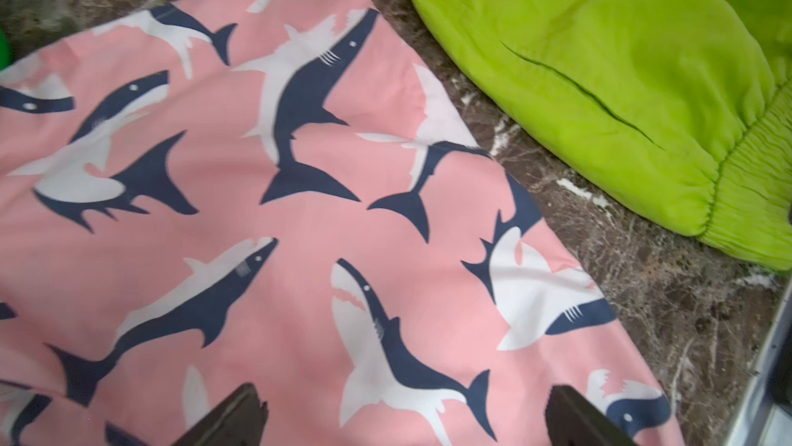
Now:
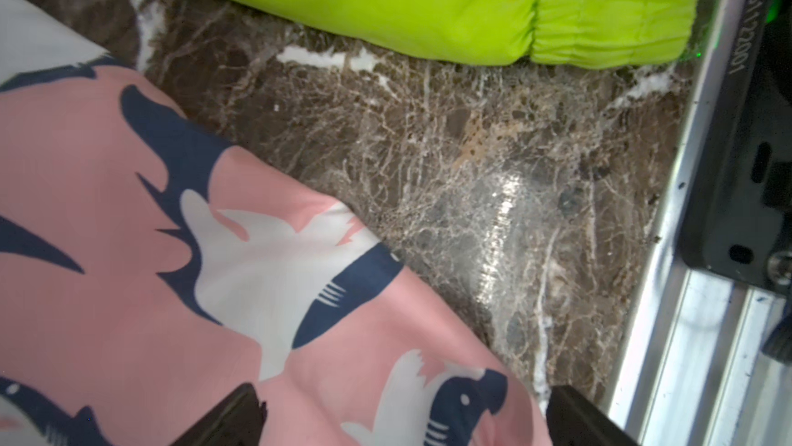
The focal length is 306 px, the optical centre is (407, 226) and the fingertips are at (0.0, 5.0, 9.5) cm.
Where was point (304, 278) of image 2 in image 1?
[559, 298]
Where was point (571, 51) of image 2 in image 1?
[727, 243]
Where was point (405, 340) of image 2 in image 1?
[603, 361]
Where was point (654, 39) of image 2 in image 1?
[777, 256]
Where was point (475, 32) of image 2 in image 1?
[679, 215]
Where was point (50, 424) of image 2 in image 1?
[378, 318]
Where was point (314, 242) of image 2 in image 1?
[569, 281]
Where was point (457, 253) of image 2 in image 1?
[629, 325]
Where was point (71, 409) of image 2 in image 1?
[389, 314]
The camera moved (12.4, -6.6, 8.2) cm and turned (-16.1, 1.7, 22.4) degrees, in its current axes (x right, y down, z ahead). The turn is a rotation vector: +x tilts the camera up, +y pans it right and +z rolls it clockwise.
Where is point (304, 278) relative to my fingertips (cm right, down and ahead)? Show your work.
In image 1: (559, 298)
Lens distortion: small
With the camera's turn undone = (559, 298) rotated by (16.1, -1.7, -22.4) degrees = (547, 152)
Shift in x = 547 - 304 = 243 px
Pixels from centre = 547 - 407 = 140 px
Depth = (focal length * move right - pixels from centre * move ahead) / shift = (306 * 12.4 - 140 * 8.2) / 243 = (3794.4 - 1148) / 243 = 2646.4 / 243 = 10.9 cm
Right of the camera ~ -3.7 cm
Down from the camera ~ 1.7 cm
From the fingertips = (right, down, depth) - fingertips = (-3.7, 1.7, 10.9) - (0.0, 5.0, 9.5) = (-3.7, -3.3, 1.4) cm
If I closed now, would that point be between the fingertips? no
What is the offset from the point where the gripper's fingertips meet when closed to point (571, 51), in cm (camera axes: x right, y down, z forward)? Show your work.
In image 1: (727, 243)
Lens distortion: small
With the camera's turn undone = (727, 243) rotated by (16.1, -1.7, -22.4) degrees = (699, 29)
Shift in x = 699 - 571 = 128 px
Pixels from centre = 699 - 407 = 292 px
Depth = (focal length * move right - pixels from centre * move ahead) / shift = (306 * 12.4 - 292 * 8.2) / 128 = (3794.4 - 2394.4) / 128 = 1400 / 128 = 10.9 cm
Right of the camera ~ 5.9 cm
Down from the camera ~ -5.9 cm
From the fingertips = (right, down, depth) - fingertips = (5.9, -5.9, 10.9) - (0.0, 5.0, 9.5) = (5.9, -10.9, 1.4) cm
If I closed now, would that point be between the fingertips? no
